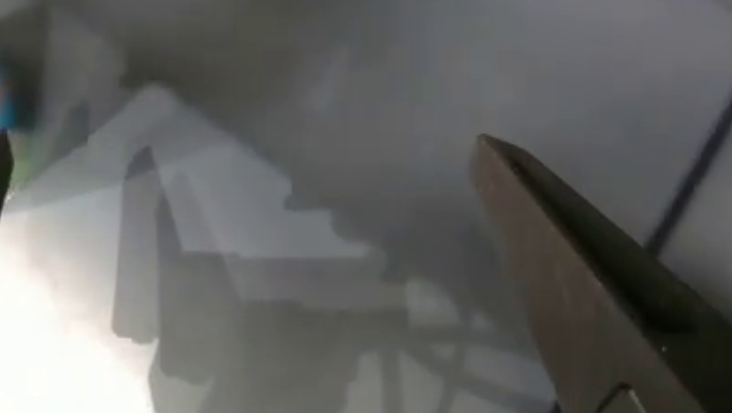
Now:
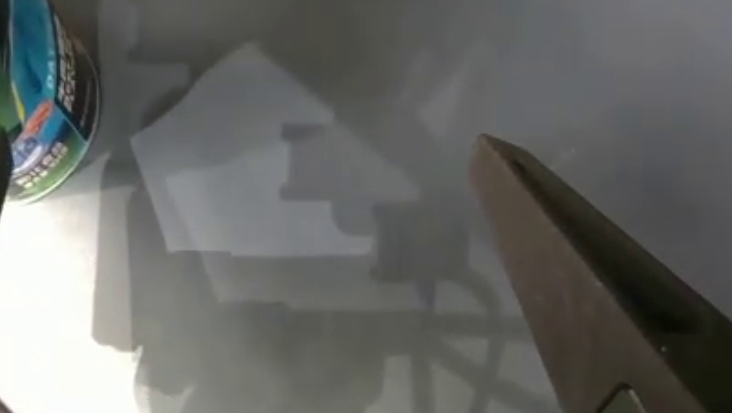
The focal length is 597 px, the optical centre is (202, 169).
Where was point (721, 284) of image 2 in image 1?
hidden
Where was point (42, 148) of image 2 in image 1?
out of view
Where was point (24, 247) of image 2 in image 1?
out of view
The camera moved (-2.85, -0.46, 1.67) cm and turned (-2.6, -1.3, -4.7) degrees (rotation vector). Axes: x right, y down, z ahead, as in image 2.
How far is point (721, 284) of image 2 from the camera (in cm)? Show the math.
In image 1: hidden, so can't triangulate
Depth by eye ≈ 19.7 cm
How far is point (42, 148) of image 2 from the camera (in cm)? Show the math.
In image 1: out of view, so can't triangulate
Depth by eye ≈ 15.6 cm
